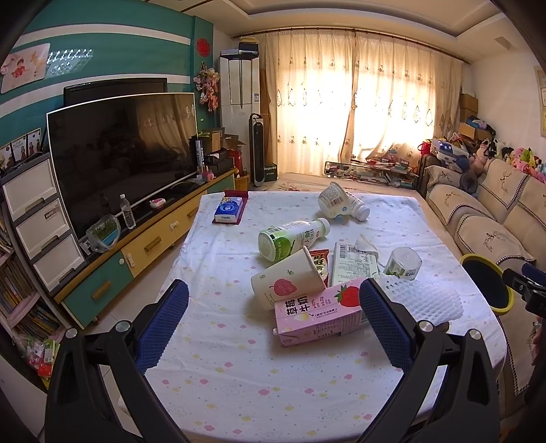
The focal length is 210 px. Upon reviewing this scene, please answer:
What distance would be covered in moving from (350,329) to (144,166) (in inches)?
67.91

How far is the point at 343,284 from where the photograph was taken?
0.803ft

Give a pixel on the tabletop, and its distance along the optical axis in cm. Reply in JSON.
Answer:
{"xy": [239, 385], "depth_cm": 18.2}

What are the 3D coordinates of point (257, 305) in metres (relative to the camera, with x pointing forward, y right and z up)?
(0.288, -0.020, -0.118)

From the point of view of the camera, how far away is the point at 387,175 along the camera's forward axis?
232.0 centimetres

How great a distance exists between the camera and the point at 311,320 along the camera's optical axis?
0.213 meters

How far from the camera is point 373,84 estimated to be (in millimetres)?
2066

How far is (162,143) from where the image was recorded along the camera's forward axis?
1529 mm

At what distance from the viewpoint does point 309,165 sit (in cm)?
289.8

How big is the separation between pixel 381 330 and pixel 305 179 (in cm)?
252.8

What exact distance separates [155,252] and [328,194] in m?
1.275

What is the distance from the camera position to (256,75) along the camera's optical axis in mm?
2139

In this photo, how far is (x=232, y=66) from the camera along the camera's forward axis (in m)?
1.988

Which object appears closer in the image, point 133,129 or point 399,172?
point 133,129

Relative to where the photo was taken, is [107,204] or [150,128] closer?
[107,204]

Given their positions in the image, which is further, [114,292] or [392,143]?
[392,143]

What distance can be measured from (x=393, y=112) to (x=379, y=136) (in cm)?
41.0

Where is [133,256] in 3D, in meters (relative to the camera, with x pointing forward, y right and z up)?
(1.106, -0.868, -0.200)
